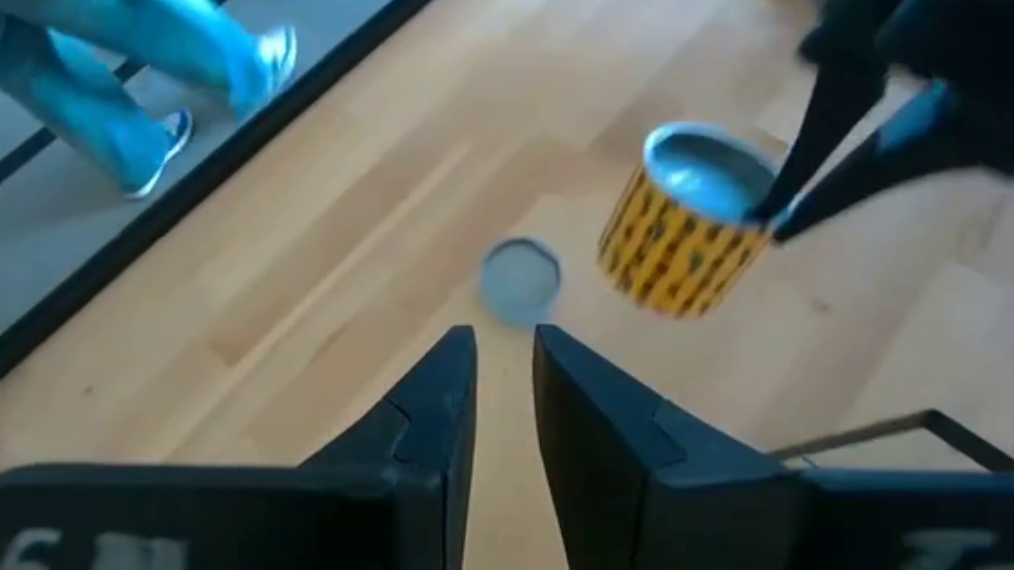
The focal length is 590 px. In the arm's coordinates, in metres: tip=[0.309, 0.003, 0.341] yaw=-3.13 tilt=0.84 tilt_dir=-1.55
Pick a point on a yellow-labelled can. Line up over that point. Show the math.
Yellow-labelled can: at (679, 247)
Going straight down, the gripper lands at: (464, 508)
Error right in the image ~ 0.083 m
Error up in the image ~ 0.077 m
Image right, in the arm's axes = (cos(yaw), sin(yaw)) = (cos(-3.13), sin(-3.13)) = (-1.000, -0.012)
Image up, in the arm's axes = (-sin(yaw), cos(yaw)) = (0.012, -1.000)
Move = error right * image right + error up * image up = 0.083 * (-1.000, -0.012) + 0.077 * (0.012, -1.000) = (-0.082, -0.078) m
Goal = tip + move = (0.309, 0.003) + (-0.082, -0.078) = (0.227, -0.075) m
Length of the move = sqrt((-0.082)**2 + (-0.078)**2) = 0.113 m
Already lined up (within 0.02 m)? 0.113 >= 0.02, so no
